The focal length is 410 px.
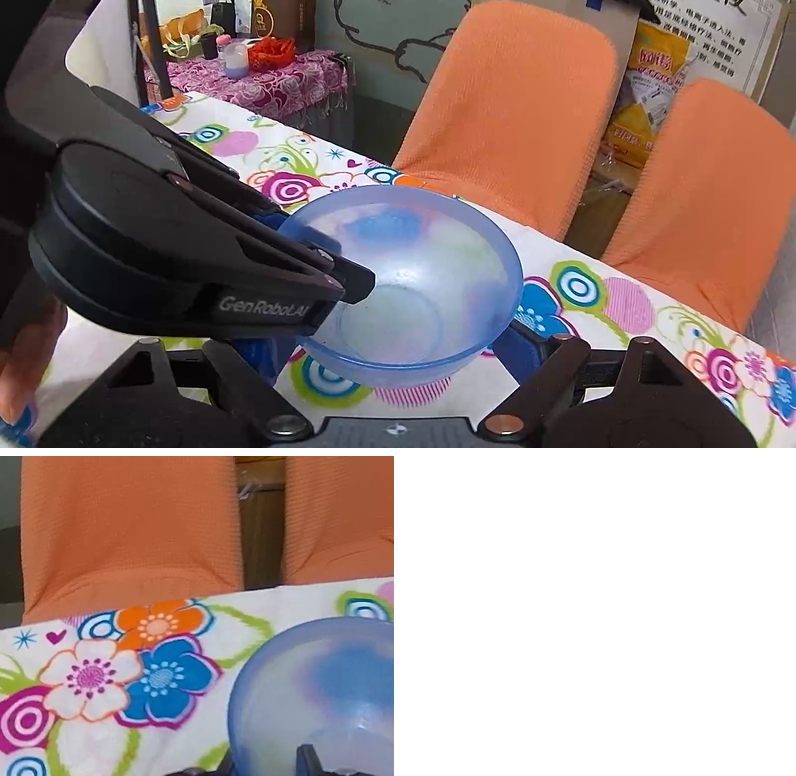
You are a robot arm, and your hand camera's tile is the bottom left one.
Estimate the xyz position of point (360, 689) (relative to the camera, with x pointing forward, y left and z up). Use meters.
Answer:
(0.157, -0.067, -0.030)

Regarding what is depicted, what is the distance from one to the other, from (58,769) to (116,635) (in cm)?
10.8

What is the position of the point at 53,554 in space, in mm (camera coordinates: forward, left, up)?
(678, 253, 109)

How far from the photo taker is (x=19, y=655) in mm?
282

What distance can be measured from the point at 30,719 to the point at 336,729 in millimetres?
188

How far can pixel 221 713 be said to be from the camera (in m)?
0.242

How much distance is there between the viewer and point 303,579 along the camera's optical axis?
0.716m

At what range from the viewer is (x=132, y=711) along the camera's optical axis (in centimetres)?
24.5

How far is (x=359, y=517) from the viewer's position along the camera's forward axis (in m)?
0.742

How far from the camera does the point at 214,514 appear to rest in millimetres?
653

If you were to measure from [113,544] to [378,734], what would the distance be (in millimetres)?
613

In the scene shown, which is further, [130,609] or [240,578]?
[240,578]

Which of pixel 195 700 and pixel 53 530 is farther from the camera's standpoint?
pixel 53 530

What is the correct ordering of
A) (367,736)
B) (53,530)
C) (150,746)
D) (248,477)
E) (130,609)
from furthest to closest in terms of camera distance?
(248,477)
(53,530)
(130,609)
(150,746)
(367,736)

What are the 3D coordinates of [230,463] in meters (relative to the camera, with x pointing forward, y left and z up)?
(0.624, -0.044, 0.244)

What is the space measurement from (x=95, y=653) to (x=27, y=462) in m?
0.489

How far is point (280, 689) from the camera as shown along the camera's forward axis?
0.151 m

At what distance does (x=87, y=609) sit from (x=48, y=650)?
400mm

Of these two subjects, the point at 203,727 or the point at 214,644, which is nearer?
the point at 203,727

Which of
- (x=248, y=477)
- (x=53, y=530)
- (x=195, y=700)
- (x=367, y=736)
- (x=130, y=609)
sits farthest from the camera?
(x=248, y=477)

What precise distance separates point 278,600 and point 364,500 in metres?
0.527

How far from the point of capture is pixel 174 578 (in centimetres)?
71.0

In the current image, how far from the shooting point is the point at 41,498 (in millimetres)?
635
